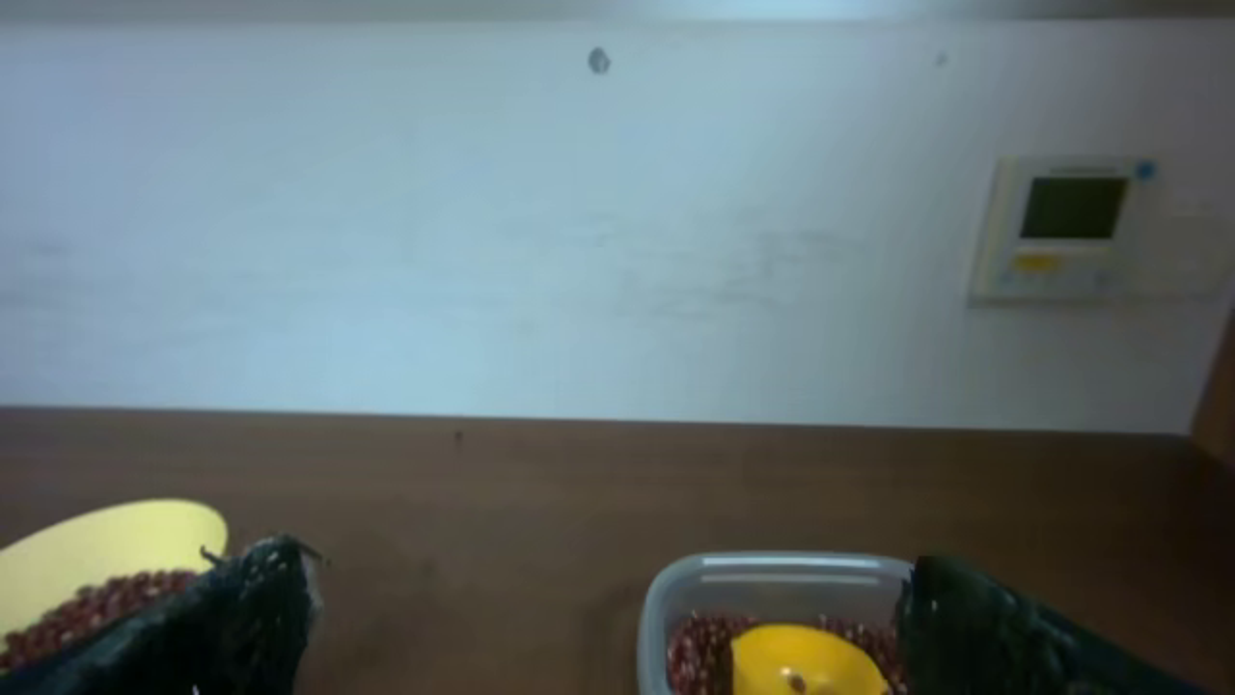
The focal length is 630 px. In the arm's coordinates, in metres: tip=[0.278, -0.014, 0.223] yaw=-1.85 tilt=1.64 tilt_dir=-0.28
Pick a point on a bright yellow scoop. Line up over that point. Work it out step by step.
Bright yellow scoop: at (795, 659)
Going straight down, the gripper lands: below the picture
Offset right in the picture ≈ 0.089 m
Offset up in the picture ≈ 0.161 m
Picture right, in the arm's axes = (cos(yaw), sin(yaw)) = (cos(-1.85), sin(-1.85)) = (-0.276, -0.961)
Picture up, in the arm's axes = (-sin(yaw), cos(yaw)) = (0.961, -0.276)
Move = offset right · picture right + offset up · picture up = 0.089 · (-0.276, -0.961) + 0.161 · (0.961, -0.276) = (0.130, -0.130) m
Target = tip + move = (0.278, -0.014) + (0.130, -0.130) = (0.408, -0.144) m
Length of the move = √(0.130² + (-0.130)²) = 0.184 m
Lined up before moving (within 0.02 m)? 0.184 ≥ 0.02, so no
